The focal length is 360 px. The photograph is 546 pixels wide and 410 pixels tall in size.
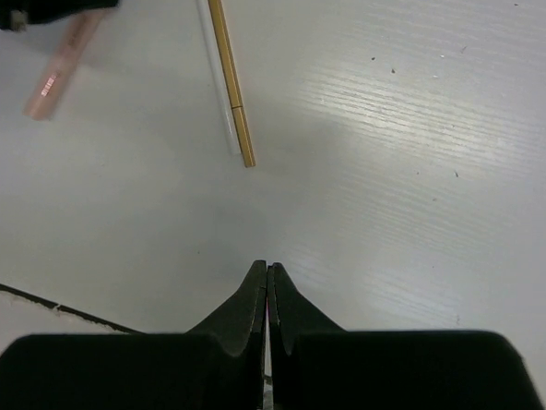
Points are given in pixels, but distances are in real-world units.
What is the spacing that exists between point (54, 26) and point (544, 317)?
0.384 metres

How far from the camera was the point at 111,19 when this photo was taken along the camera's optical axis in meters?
0.240

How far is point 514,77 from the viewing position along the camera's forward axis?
214 millimetres

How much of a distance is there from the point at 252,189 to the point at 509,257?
176mm

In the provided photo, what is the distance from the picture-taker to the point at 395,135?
230 mm

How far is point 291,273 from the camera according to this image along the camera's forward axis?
0.850 feet

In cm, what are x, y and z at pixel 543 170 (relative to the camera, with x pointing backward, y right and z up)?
(-22.1, 16.7, 2.1)

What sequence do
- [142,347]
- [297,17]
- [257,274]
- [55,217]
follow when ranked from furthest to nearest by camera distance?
[55,217] > [297,17] > [257,274] > [142,347]

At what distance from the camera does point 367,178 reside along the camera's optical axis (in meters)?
0.238

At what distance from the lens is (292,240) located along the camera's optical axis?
254 millimetres

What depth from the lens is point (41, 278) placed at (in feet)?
0.955

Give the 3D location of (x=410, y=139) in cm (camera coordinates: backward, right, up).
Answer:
(-22.9, 8.7, 4.1)

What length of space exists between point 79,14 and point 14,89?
74 millimetres

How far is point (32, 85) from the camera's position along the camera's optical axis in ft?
0.843

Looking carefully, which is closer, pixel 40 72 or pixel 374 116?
pixel 374 116

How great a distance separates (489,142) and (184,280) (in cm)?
22.7

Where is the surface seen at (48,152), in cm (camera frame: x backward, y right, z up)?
(-26.7, -16.6, 3.8)

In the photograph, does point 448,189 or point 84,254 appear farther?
point 84,254

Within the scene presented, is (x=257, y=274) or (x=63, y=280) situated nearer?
(x=257, y=274)

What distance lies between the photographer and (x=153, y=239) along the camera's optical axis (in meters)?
0.269

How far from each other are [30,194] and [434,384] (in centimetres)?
31.7

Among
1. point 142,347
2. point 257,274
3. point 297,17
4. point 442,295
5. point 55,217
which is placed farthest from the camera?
point 55,217

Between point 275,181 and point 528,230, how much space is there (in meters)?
0.167
